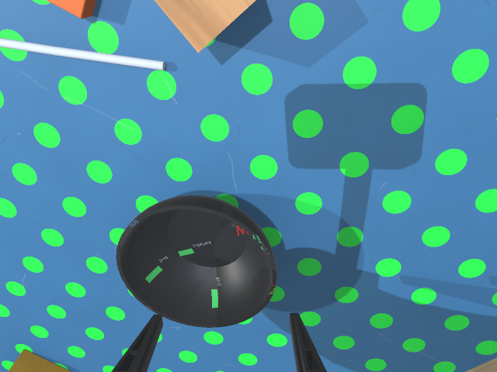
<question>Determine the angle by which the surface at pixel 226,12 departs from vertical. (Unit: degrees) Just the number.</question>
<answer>90</answer>
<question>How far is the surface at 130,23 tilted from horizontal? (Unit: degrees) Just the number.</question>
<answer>0</answer>
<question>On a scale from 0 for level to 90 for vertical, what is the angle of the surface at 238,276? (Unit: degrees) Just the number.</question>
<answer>48</answer>
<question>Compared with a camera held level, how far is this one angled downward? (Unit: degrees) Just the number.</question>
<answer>59</answer>
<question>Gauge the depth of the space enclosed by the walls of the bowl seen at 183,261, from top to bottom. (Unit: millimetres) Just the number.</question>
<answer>37</answer>
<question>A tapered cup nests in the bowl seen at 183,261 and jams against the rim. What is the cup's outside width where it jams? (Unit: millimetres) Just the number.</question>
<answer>99</answer>
